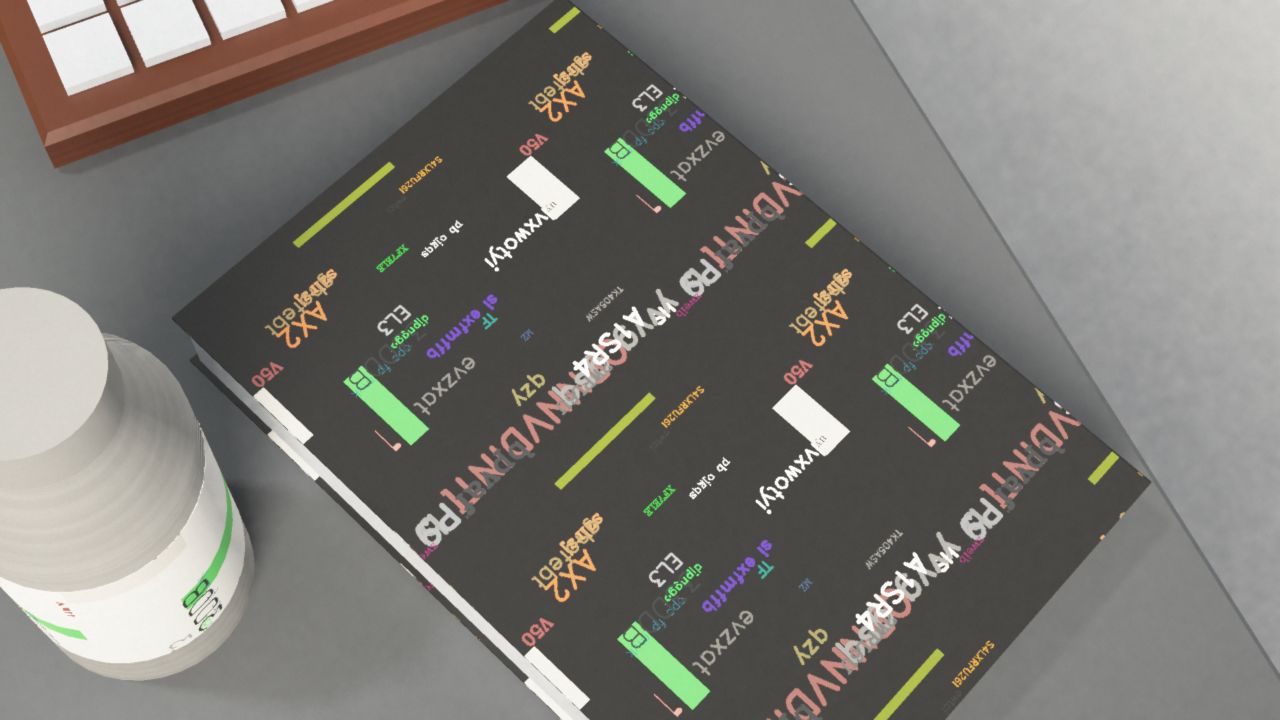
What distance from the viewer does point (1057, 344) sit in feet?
1.353

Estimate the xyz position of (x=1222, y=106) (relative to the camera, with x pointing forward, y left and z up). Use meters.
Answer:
(0.749, -0.250, 0.109)

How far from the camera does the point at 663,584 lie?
0.358m

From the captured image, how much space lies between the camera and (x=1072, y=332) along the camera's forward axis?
956mm

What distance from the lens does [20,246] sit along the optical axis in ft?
1.333

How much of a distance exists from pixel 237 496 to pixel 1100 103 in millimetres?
570

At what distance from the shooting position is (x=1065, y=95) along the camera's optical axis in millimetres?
865

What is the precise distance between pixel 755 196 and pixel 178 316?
0.427 feet

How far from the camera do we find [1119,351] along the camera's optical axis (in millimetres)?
916

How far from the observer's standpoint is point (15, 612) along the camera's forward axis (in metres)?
0.371

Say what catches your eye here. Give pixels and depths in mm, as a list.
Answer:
- bottle [111, 498]: 293 mm

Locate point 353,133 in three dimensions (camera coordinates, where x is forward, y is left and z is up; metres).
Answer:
(0.424, 0.069, 0.055)

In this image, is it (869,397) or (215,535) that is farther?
(869,397)

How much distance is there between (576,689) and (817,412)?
7.9cm

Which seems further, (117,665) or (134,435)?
(117,665)

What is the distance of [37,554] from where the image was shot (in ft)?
0.968

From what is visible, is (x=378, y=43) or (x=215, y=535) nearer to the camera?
(x=215, y=535)

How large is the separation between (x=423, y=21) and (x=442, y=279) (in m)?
0.081
